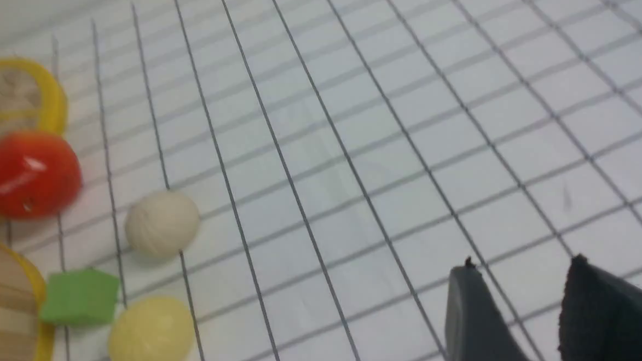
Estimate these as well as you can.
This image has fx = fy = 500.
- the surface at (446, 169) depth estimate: 0.348m
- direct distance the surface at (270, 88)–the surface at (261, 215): 0.120m
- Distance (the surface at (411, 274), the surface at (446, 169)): 0.080m
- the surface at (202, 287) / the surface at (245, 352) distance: 0.059m
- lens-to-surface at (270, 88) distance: 0.429m
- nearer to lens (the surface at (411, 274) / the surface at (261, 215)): The surface at (411, 274)
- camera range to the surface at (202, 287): 0.356m
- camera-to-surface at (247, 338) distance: 0.330m
